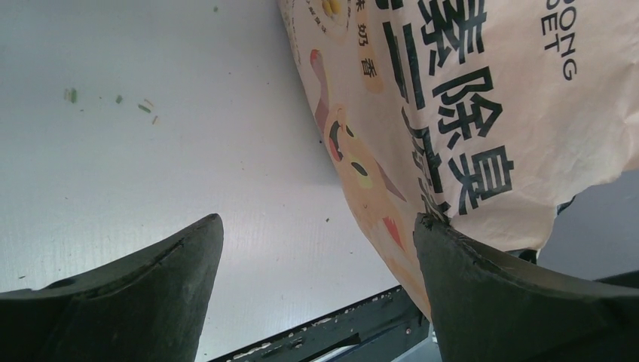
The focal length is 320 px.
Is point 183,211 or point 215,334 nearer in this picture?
point 183,211

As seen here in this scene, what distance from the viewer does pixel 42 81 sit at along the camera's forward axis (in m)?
0.174

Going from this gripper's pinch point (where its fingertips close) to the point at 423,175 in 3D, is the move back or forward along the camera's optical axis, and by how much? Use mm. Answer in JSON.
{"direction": "back", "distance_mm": 23}

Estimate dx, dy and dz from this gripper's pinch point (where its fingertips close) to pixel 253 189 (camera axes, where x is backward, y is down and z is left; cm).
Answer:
(-12.3, -1.2, 5.5)

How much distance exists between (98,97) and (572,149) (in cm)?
24.3

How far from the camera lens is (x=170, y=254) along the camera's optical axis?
0.321 feet

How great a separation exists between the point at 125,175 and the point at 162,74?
7.0 centimetres

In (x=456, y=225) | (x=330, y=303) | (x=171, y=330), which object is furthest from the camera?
(x=330, y=303)

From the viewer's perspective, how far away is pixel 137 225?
219 millimetres

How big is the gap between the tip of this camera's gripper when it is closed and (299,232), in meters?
0.170

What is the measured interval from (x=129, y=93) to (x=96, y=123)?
2.7 centimetres

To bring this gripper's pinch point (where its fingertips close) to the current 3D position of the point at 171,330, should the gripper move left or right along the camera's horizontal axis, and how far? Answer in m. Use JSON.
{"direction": "left", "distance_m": 0.044}

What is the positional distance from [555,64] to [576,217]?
2.412 ft

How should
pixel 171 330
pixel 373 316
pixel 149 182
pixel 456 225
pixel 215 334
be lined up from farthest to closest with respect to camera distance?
pixel 373 316 > pixel 215 334 > pixel 149 182 > pixel 456 225 > pixel 171 330

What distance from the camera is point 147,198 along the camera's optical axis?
0.721 ft

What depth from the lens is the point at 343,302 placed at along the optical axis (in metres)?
0.382

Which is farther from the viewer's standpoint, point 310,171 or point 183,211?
point 310,171

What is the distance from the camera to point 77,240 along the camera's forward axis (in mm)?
199

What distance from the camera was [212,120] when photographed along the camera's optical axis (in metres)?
0.237

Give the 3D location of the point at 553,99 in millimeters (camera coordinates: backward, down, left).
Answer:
(-120, -31, -87)

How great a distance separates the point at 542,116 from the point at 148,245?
0.241 meters

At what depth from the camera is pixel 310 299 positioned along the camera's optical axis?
0.344 metres

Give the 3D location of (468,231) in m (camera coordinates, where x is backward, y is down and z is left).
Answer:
(-0.129, 0.020, -0.059)

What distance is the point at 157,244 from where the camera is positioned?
0.105 meters

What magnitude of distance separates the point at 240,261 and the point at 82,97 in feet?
0.540

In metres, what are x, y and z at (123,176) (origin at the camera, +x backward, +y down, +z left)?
(-0.208, -0.004, 0.128)

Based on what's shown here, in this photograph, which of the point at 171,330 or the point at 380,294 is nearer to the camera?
the point at 171,330
